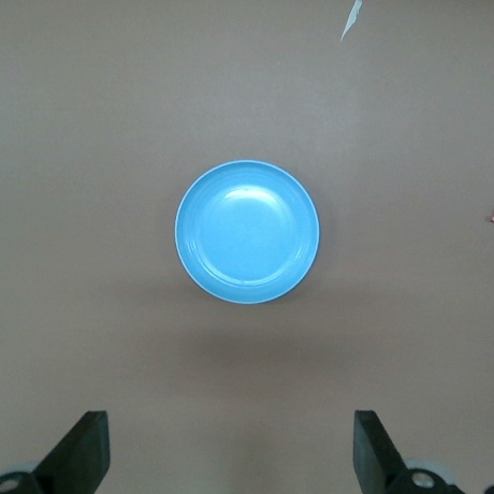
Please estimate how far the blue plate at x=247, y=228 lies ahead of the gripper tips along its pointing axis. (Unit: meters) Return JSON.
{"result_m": 0.432}
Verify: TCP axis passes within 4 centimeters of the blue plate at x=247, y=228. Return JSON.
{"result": false}
